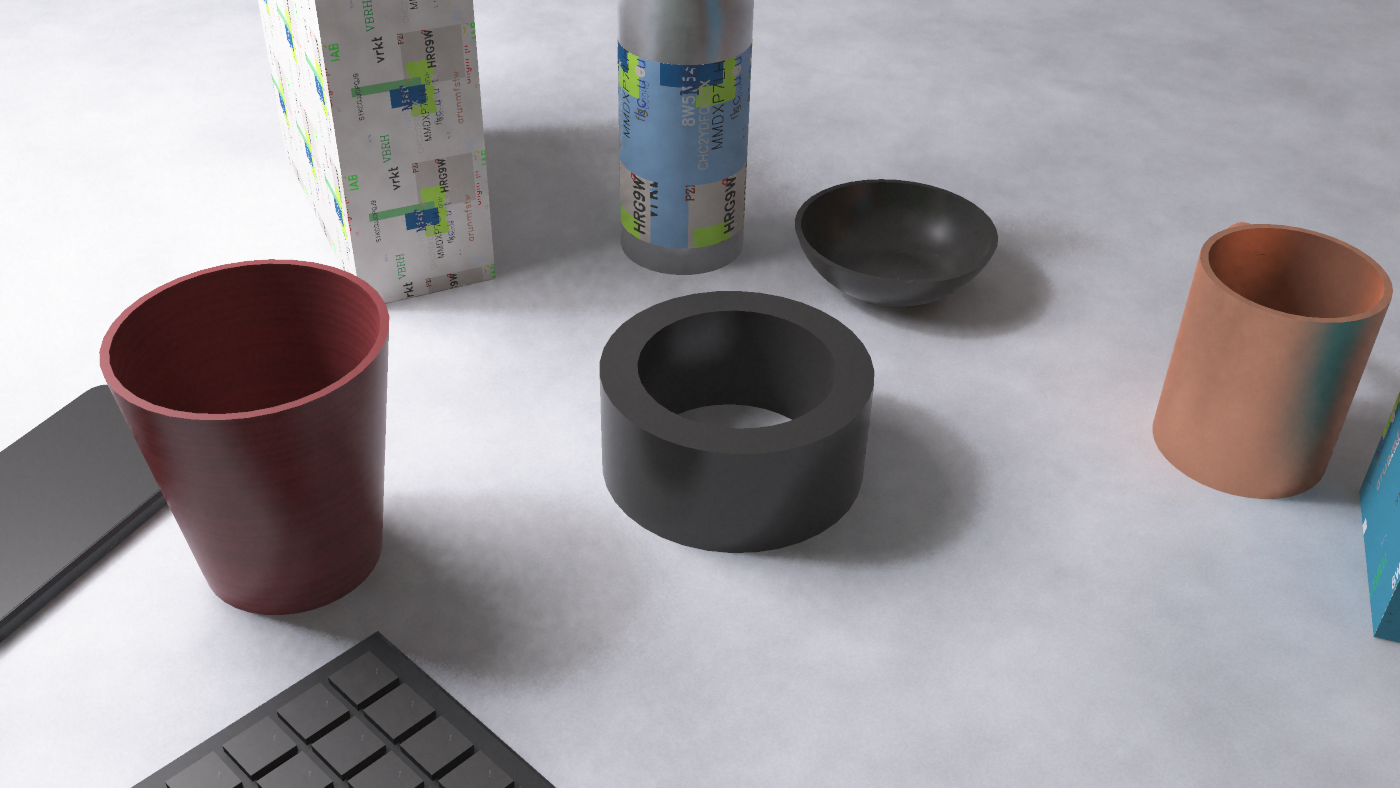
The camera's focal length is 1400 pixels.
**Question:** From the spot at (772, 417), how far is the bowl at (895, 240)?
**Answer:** Approximately 151 mm

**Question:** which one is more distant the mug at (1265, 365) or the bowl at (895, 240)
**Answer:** The bowl

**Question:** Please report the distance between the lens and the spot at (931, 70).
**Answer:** Approximately 866 mm

